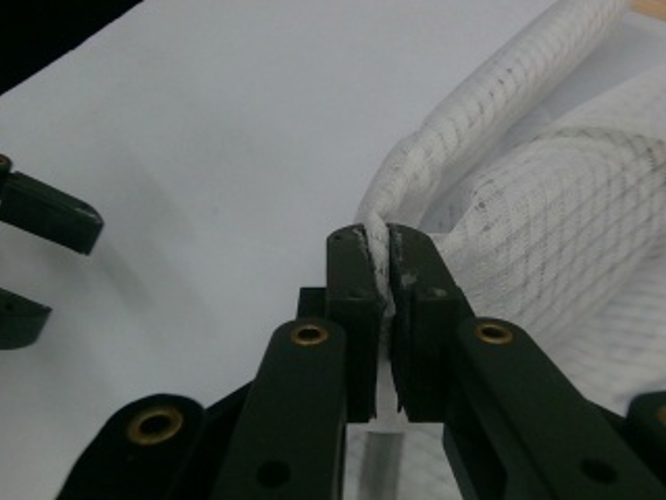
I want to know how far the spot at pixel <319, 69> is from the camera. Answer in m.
0.288m

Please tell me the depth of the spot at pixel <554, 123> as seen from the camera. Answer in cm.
18.3cm

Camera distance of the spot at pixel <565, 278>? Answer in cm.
15.4cm

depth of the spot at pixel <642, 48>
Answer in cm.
23.6cm

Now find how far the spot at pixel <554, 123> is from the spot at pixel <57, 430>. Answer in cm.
24.9cm

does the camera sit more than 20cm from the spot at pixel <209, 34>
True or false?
True

